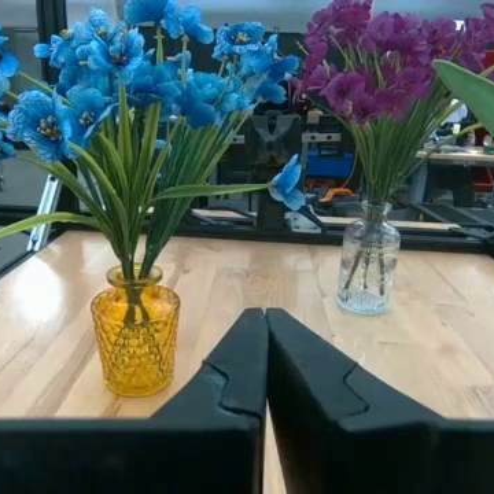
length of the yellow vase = 9.7 centimetres
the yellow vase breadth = 6.3 centimetres
